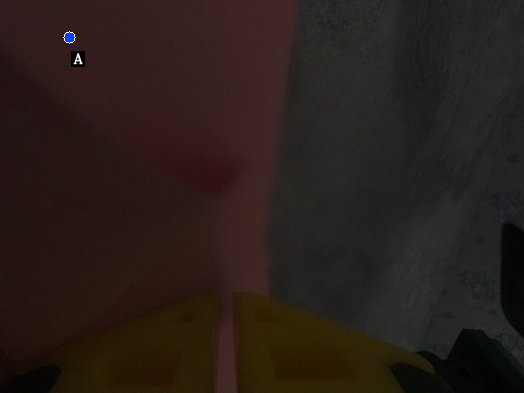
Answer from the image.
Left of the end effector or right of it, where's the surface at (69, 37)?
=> left
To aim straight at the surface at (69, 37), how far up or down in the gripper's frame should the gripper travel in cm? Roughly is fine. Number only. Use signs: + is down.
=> -6
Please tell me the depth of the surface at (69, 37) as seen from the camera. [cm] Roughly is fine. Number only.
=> 6
